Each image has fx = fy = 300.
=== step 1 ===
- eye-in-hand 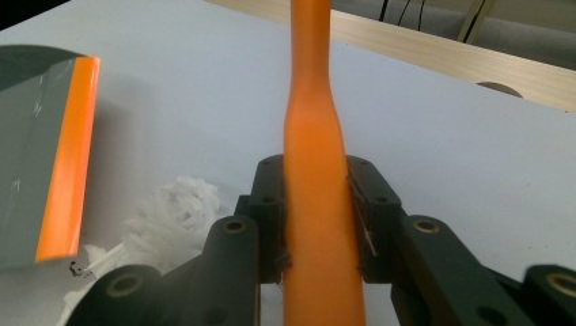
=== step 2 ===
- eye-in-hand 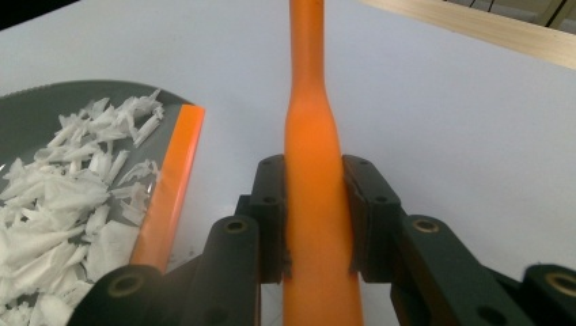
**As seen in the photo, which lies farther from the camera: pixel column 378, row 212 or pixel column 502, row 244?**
Pixel column 502, row 244

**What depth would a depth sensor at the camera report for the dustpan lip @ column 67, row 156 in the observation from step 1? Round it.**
Roughly 19 centimetres

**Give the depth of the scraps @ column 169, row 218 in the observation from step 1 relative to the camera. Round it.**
Roughly 19 centimetres

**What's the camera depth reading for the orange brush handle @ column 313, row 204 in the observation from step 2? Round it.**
Roughly 9 centimetres

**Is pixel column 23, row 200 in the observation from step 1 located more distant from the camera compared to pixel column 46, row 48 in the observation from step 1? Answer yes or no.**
No

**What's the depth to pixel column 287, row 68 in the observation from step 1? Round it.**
Roughly 29 centimetres

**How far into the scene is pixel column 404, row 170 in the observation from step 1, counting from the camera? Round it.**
Roughly 21 centimetres

